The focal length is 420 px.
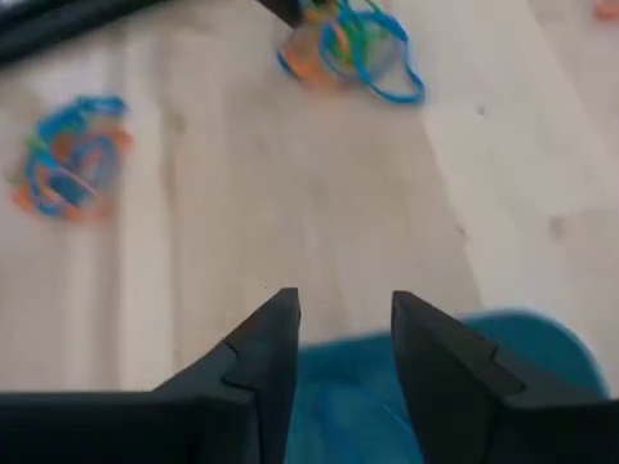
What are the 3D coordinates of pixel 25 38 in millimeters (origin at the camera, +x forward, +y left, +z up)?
(425, 292, 199)

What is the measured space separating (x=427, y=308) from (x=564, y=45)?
0.267 metres

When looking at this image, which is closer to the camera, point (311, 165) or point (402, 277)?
point (402, 277)

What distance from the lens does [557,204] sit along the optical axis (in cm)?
23.8

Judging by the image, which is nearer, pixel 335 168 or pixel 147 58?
pixel 335 168

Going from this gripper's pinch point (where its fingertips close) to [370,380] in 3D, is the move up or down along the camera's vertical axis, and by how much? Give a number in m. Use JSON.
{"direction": "down", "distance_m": 0.063}

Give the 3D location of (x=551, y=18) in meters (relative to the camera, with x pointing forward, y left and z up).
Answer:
(0.282, -0.164, 0.145)

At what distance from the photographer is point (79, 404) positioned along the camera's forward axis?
0.034 meters

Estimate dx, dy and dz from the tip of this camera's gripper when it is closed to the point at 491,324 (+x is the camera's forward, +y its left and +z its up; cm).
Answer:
(6.6, -6.6, -2.0)

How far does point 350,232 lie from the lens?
0.267 metres

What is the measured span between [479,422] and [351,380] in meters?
0.176

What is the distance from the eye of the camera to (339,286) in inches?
10.10

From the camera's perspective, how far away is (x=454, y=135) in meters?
0.271

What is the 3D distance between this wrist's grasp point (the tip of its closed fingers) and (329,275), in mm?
152

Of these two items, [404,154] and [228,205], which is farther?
[228,205]

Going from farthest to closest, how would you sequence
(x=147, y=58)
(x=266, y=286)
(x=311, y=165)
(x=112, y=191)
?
(x=147, y=58)
(x=112, y=191)
(x=311, y=165)
(x=266, y=286)

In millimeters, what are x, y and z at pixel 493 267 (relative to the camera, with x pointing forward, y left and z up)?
(235, -104, -20)

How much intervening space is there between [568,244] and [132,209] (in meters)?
0.298

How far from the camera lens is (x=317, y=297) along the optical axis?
0.847 feet

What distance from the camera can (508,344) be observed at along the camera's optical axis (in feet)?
0.613

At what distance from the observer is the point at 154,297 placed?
29.1 cm

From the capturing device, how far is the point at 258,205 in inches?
11.56

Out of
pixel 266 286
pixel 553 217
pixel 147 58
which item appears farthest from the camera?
pixel 147 58

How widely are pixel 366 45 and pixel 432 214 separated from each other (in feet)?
0.472

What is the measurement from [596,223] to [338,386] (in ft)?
0.553

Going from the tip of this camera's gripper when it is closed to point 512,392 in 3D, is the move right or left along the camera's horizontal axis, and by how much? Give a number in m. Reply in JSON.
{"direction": "right", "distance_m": 0.018}

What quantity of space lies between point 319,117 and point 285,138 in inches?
1.13
